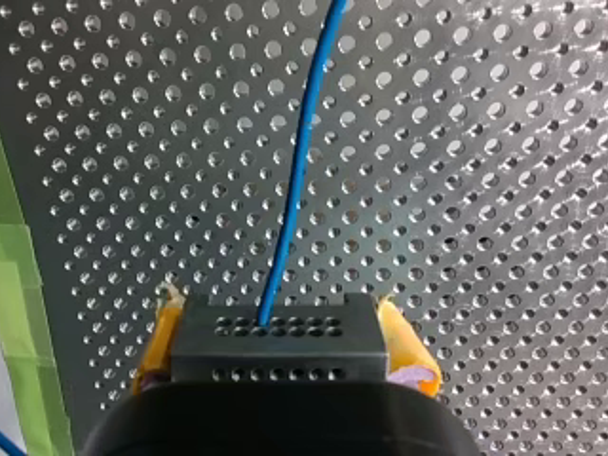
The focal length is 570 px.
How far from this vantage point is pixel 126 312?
39.4 cm

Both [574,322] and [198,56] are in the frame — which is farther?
[574,322]

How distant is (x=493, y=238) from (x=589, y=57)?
11.0 cm

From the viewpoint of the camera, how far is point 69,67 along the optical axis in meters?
0.328

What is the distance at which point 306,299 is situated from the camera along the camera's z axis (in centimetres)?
38.3

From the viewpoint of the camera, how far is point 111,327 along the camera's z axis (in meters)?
0.401

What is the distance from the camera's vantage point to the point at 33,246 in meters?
0.378

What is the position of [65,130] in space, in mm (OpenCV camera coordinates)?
(-146, -60, 344)

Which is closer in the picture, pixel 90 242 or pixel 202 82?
pixel 202 82

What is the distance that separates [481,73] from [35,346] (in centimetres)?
35.4

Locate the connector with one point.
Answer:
(278, 363)

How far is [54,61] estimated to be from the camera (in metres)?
0.328

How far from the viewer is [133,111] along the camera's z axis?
33.6 centimetres

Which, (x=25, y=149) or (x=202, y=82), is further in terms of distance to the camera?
(x=25, y=149)

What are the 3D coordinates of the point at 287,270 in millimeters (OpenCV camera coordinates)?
(-11, 28, 376)

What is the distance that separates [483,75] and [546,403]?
0.231 metres

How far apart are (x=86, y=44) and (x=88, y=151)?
63mm

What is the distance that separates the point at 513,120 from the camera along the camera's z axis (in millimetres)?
327
